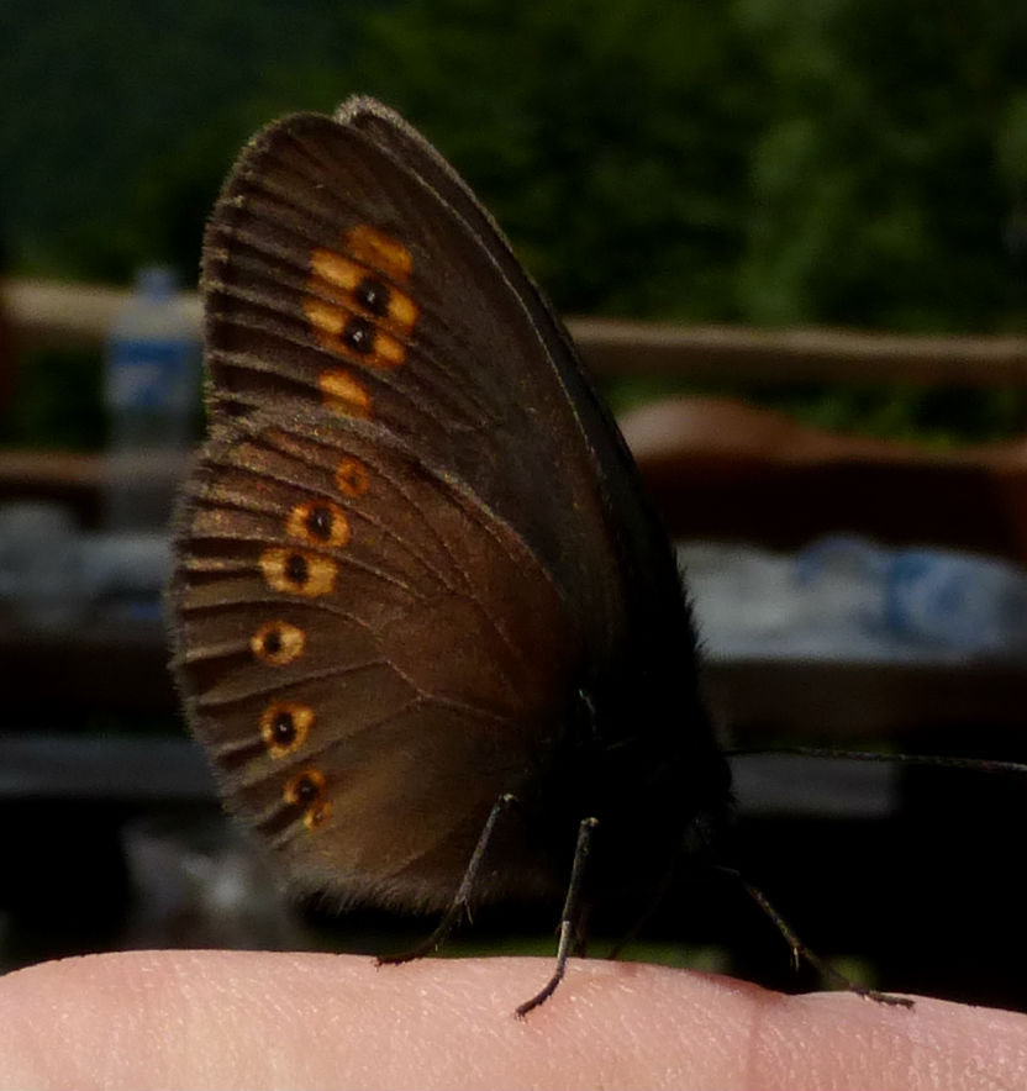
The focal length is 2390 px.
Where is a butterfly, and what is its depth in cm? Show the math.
Location: (422, 554)
Edge pixels: (293, 116), (552, 986)
Apparent span = √((552 − 293)² + (986 − 116)²) = 908 px
Real span ≈ 2.7 cm
Distance = focal length × real span / apparent span = 2390 × 2.7 / 908 = 7.1 cm
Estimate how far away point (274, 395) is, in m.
0.073
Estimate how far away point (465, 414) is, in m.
0.072
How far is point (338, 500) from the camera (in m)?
0.072
